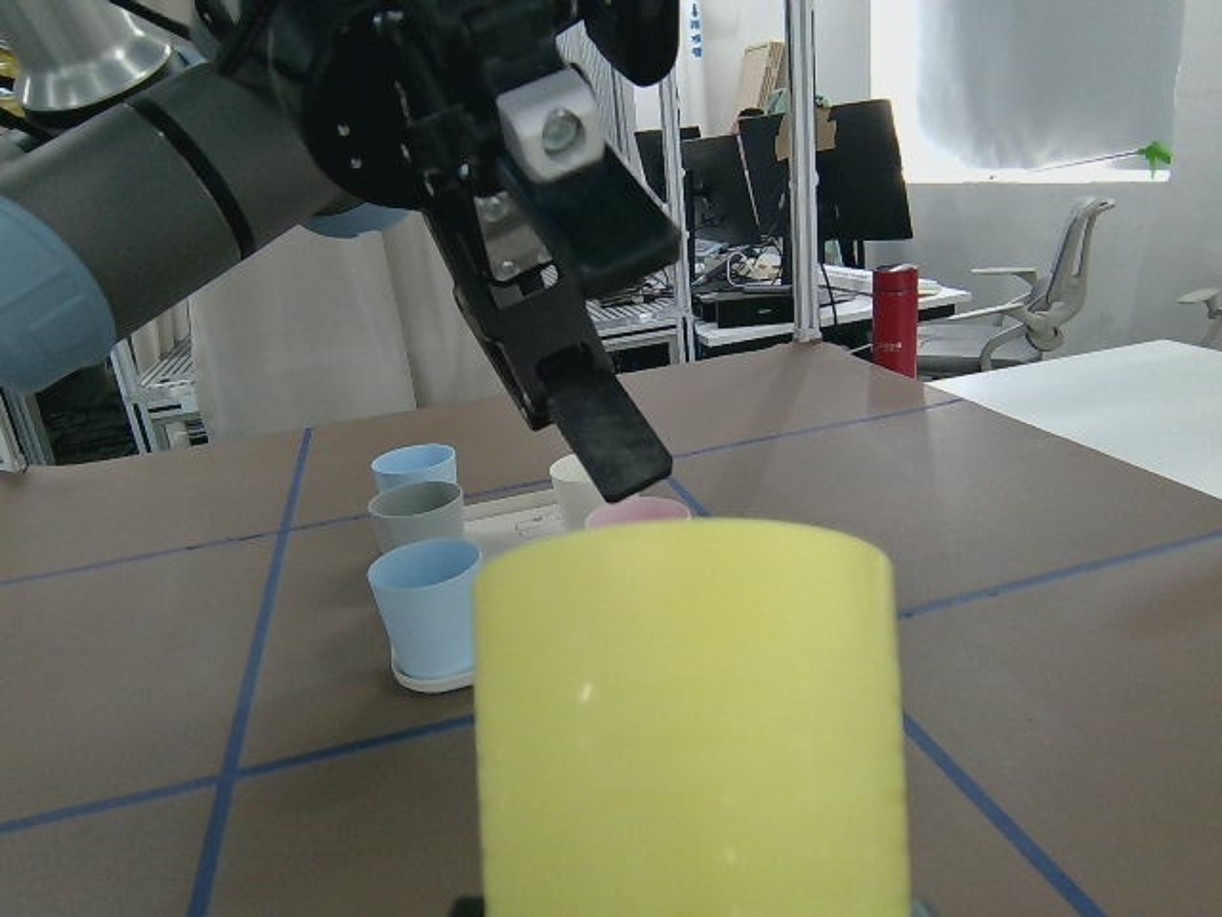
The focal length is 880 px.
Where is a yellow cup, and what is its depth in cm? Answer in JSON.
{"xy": [690, 730], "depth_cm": 10.8}
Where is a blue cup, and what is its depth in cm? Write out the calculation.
Position in the image: (409, 568)
Edge pixels: (424, 541), (424, 679)
Apparent size = 679 - 541 = 138 px
Actual size ≈ 9.5 cm
Depth = focal length · actual size / apparent size = 880 · 9.5 / 138 = 60.6 cm
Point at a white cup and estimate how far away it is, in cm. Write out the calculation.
Position in the image: (417, 511)
Edge pixels: (373, 522), (463, 505)
Apparent size = √((463 - 373)² + (522 - 505)²) = 92 px
Actual size ≈ 7.1 cm
Depth = focal length · actual size / apparent size = 880 · 7.1 / 92 = 67.9 cm
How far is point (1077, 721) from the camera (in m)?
0.505
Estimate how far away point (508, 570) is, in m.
0.124
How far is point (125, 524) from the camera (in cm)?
98.1
